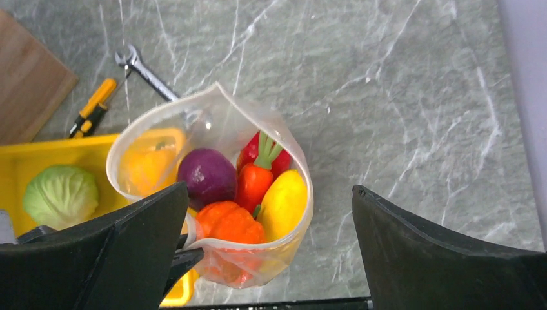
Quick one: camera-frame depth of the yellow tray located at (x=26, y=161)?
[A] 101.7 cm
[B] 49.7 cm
B
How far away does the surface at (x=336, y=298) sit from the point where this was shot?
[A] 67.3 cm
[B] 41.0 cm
B
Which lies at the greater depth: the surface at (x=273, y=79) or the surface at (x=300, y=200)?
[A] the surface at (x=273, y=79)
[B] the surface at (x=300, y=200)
A
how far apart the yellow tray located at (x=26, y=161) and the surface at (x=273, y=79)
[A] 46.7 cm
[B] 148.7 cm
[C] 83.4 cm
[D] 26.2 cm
A
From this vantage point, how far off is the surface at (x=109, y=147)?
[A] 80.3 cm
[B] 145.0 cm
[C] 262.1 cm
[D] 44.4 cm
D
